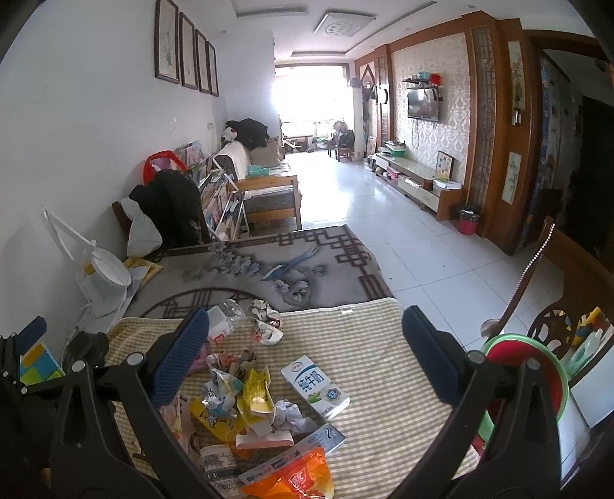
From this vantage point, how far off is point (x=412, y=166) (m)? Leave out the unit. 2.9
is the camera less than 10 meters away from point (x=361, y=162)
Write 1 for yes and 0 for no. 1
Tell me which of point (x=335, y=310) and point (x=310, y=80) is more distant from the lens. point (x=310, y=80)
Between point (x=348, y=109) and point (x=267, y=212), which is nearer the lens? point (x=267, y=212)
